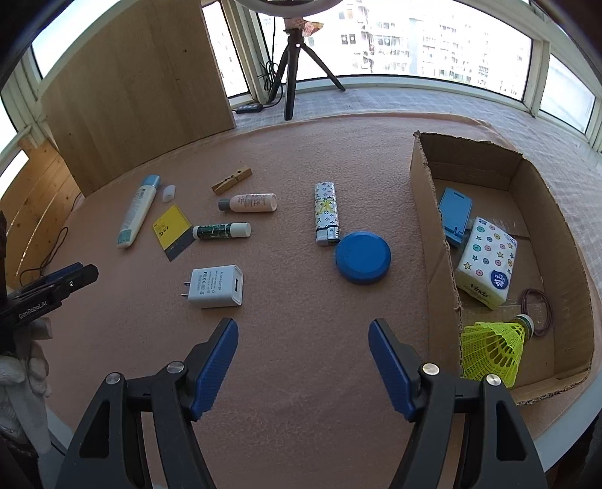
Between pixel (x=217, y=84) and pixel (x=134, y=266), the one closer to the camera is pixel (x=134, y=266).
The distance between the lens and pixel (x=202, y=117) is 14.9 in.
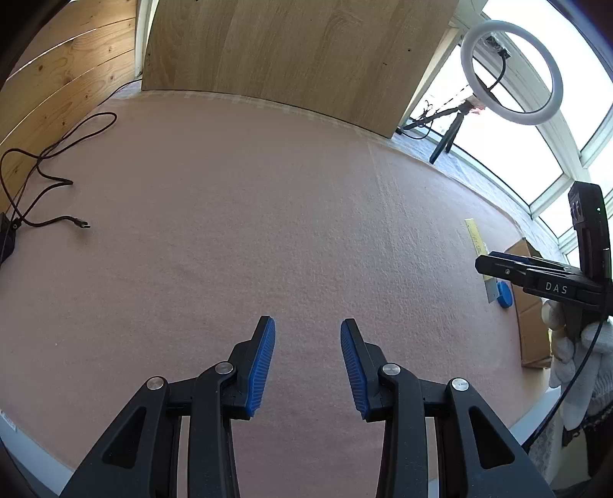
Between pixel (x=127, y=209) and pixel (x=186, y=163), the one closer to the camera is pixel (x=127, y=209).
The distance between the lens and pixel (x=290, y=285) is 8.0 in.
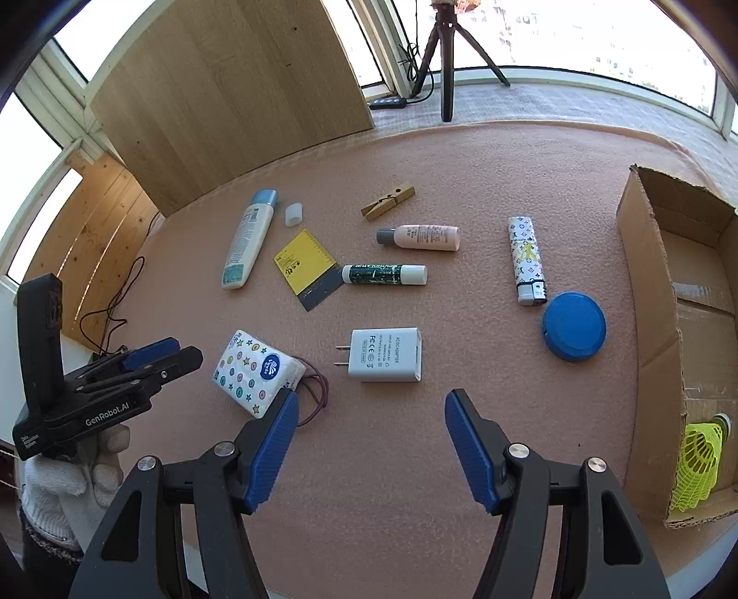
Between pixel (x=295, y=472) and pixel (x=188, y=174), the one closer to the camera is pixel (x=295, y=472).
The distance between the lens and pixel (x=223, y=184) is 18.6 in.
